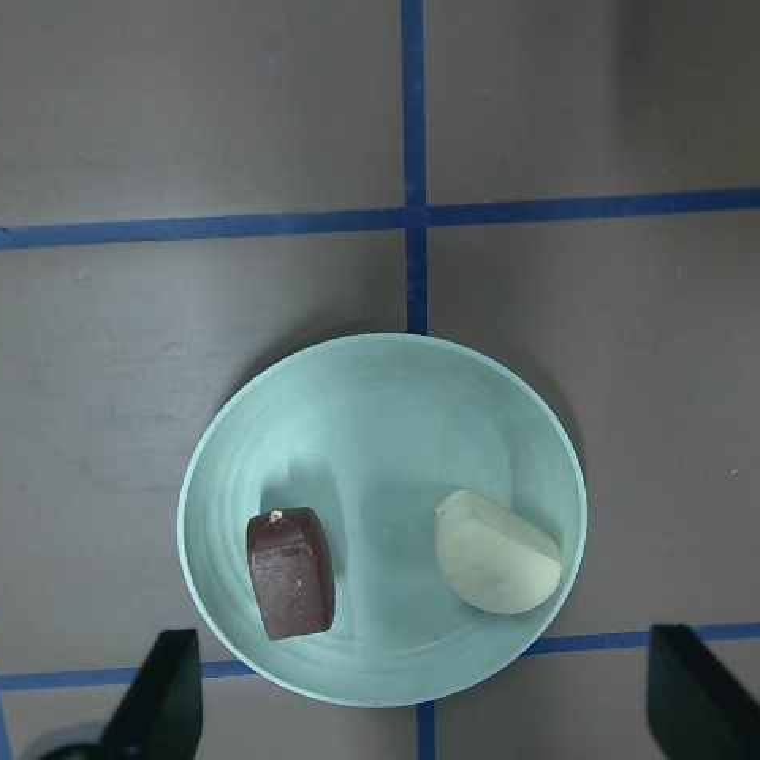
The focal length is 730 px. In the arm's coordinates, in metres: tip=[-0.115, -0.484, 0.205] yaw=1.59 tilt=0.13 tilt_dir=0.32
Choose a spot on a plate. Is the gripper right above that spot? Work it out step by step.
Plate: pixel (363, 428)
Going straight down, the gripper lands at: (373, 403)
Gap right in the image ≈ -0.005 m
Gap up in the image ≈ -0.014 m
Image right, in the arm's axes = (cos(yaw), sin(yaw)) = (cos(1.59), sin(1.59)) = (-0.019, 1.000)
Image up, in the arm's axes = (-sin(yaw), cos(yaw)) = (-1.000, -0.019)
Move = gap right * image right + gap up * image up = -0.005 * (-0.019, 1.000) + (-0.014) * (-1.000, -0.019) = (0.014, -0.005) m
Target = tip + move = (-0.115, -0.484) + (0.014, -0.005) = (-0.101, -0.489) m
Distance to move = sqrt(0.014^2 + (-0.005)^2) = 0.015 m
Lined up (within 0.02 m)? 0.015 < 0.02, so yes
